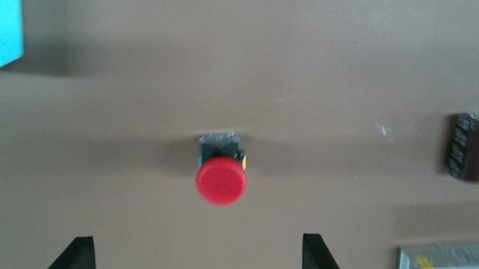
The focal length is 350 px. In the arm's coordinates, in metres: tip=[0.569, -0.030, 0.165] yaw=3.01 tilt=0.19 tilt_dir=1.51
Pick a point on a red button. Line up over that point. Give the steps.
Red button: at (222, 176)
Going straight down, the gripper lands at: (208, 125)
Offset right in the picture ≈ 0.011 m
Offset up in the picture ≈ -0.017 m
Picture right, in the arm's axes = (cos(yaw), sin(yaw)) = (cos(3.01), sin(3.01)) = (-0.991, 0.131)
Picture up, in the arm's axes = (-sin(yaw), cos(yaw)) = (-0.131, -0.991)
Move = offset right * picture right + offset up * picture up = 0.011 * (-0.991, 0.131) + (-0.017) * (-0.131, -0.991) = (-0.009, 0.018) m
New position = tip + move = (0.569, -0.030) + (-0.009, 0.018) = (0.560, -0.012) m
Distance to move = sqrt((-0.009)^2 + 0.018^2) = 0.02012 m
Lined up to begin with (within 0.02 m)? 0.02012 >= 0.02, so no
